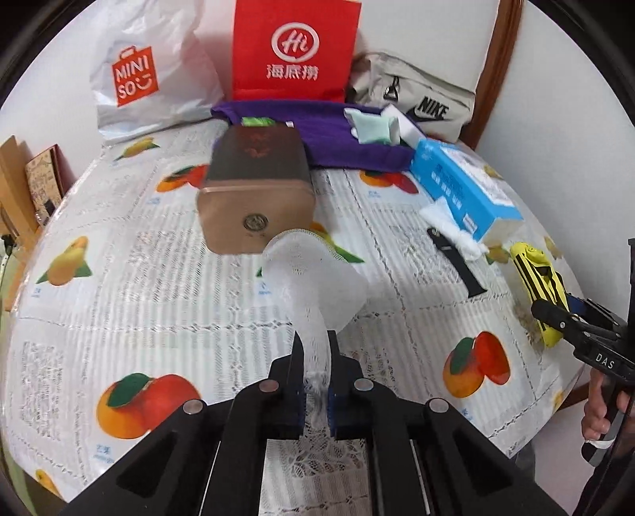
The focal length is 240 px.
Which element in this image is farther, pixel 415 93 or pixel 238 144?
pixel 415 93

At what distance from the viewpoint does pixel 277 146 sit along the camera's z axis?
17.9cm

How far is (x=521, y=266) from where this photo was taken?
0.171 meters

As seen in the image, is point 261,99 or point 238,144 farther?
point 261,99

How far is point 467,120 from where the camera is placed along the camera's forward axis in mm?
445

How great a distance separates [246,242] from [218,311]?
56 mm

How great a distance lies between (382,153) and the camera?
0.906 ft

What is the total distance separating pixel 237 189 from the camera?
0.467 feet

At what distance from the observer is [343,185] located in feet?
0.869

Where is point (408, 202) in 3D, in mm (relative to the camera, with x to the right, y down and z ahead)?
(115, -89, 269)

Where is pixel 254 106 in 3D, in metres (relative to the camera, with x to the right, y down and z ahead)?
(-0.103, -0.295, 0.342)

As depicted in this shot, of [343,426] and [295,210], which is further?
[295,210]

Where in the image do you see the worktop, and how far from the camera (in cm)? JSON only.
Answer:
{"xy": [119, 278], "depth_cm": 15.5}

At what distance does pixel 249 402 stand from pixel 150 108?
1.482ft

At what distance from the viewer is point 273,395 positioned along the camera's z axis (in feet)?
0.229

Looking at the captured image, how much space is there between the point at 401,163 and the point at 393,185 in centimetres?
4.8

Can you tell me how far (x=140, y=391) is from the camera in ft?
0.374

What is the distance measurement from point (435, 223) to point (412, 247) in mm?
55
